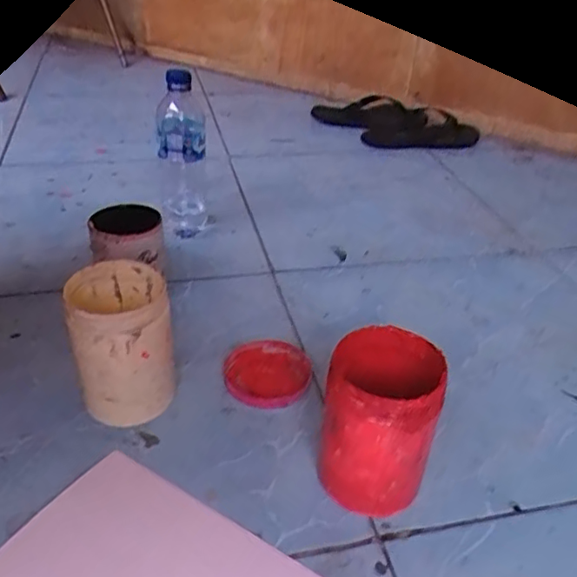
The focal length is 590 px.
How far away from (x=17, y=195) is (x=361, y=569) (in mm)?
784

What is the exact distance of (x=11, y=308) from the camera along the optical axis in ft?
2.291

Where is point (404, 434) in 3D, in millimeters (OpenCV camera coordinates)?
(86, 108, 437)

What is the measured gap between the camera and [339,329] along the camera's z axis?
67.7cm

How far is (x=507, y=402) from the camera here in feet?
2.067

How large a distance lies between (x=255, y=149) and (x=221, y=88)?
0.295 m

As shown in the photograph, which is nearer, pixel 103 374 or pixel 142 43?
pixel 103 374

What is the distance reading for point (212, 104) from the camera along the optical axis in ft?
4.323

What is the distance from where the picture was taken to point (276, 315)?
72.3cm

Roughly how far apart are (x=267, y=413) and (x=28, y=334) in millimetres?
293

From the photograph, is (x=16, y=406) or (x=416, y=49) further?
(x=416, y=49)

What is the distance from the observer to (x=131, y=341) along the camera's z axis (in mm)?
496

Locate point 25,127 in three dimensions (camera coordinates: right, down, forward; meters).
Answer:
(-0.523, -0.321, 1.176)

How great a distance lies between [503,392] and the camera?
64.5 centimetres

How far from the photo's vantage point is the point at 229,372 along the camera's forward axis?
0.619 m

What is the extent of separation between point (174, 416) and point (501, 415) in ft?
1.092

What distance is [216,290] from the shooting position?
2.498 feet

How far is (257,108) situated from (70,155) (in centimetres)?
41.9

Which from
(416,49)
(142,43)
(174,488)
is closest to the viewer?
(174,488)

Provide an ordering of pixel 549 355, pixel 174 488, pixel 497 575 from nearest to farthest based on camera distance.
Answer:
pixel 497 575 → pixel 174 488 → pixel 549 355

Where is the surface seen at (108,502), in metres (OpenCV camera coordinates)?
(-0.149, 0.177, 0.490)

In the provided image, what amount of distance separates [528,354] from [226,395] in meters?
0.376

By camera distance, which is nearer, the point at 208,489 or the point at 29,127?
the point at 208,489
